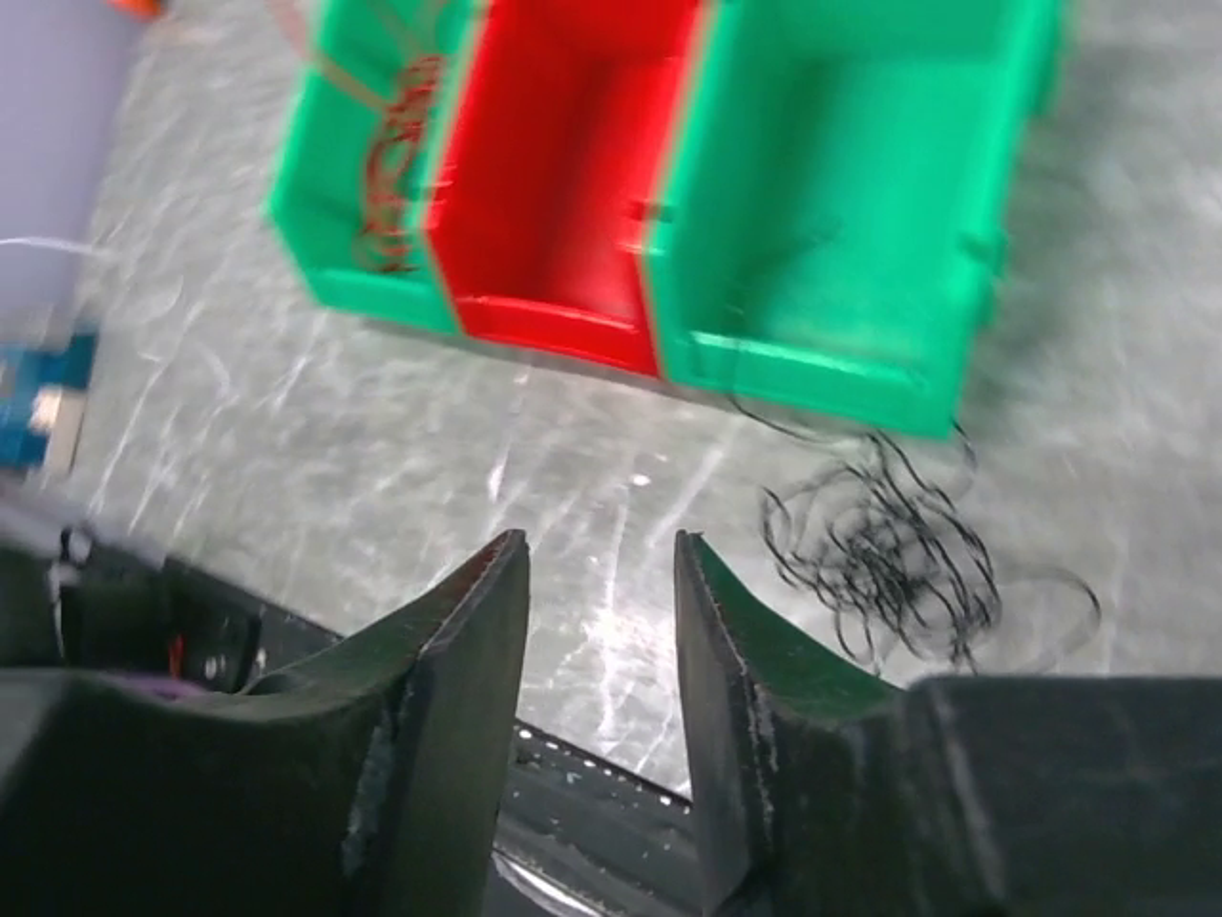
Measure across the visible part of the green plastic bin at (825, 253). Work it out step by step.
Real size ≈ 12.0 cm
Edge pixels: (680, 140), (1000, 227)
Size in pixels = √((1000 − 680)² + (227 − 140)²) = 332 px
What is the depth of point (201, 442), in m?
0.533
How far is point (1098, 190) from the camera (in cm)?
29.0
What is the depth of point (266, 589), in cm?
48.3
